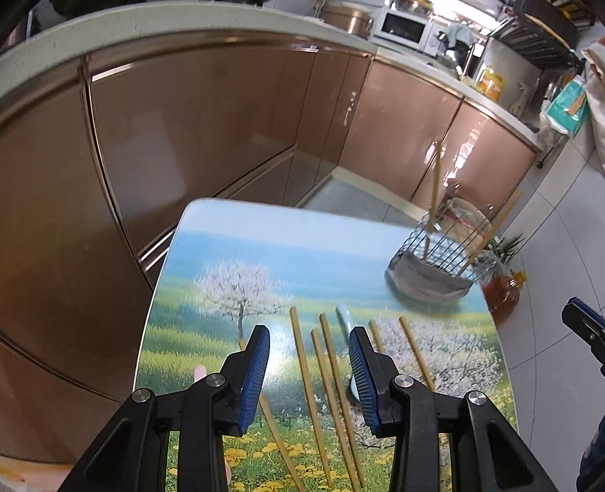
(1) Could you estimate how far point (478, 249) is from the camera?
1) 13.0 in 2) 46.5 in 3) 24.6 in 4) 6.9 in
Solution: 1
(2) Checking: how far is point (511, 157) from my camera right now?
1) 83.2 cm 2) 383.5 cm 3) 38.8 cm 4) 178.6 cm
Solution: 1
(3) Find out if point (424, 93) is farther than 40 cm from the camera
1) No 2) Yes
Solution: 2
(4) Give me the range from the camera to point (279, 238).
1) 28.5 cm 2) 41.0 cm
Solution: 2
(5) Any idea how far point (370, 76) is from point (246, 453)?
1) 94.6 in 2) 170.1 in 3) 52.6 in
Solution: 3
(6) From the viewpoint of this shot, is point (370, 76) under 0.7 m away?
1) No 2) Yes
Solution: 1
